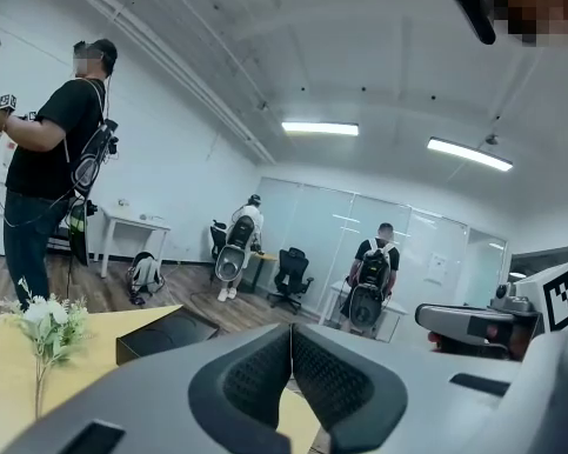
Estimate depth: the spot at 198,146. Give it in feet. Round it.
10 feet.

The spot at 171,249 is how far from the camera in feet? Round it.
10 feet.

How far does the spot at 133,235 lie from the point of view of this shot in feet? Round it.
7 feet.

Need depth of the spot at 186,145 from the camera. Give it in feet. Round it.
9 feet.

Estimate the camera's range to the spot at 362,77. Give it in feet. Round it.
7 feet.

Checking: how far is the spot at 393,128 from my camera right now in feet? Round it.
9 feet.

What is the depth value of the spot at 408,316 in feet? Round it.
8 feet.

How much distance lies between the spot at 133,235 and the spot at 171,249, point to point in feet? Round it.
3 feet.

